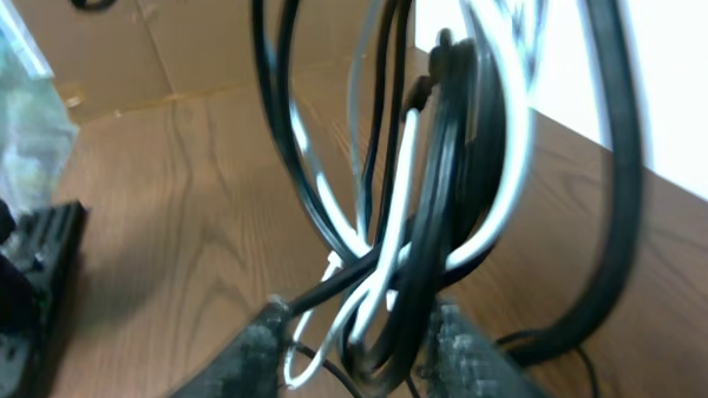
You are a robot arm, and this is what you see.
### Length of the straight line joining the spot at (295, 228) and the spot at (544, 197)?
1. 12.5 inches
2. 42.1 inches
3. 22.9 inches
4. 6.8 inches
1. 12.5 inches

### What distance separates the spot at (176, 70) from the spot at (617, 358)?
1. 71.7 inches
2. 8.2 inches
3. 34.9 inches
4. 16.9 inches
3. 34.9 inches

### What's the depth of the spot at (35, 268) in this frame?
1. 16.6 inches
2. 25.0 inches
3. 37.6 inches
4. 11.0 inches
1. 16.6 inches

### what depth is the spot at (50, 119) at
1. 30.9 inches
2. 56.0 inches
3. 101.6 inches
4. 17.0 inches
1. 30.9 inches

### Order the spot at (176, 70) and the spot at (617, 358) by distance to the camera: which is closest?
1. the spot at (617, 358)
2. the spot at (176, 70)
1. the spot at (617, 358)

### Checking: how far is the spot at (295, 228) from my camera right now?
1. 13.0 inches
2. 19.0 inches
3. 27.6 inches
2. 19.0 inches

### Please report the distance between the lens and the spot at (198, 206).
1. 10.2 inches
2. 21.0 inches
2. 21.0 inches

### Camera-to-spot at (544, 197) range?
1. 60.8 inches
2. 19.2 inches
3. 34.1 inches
2. 19.2 inches

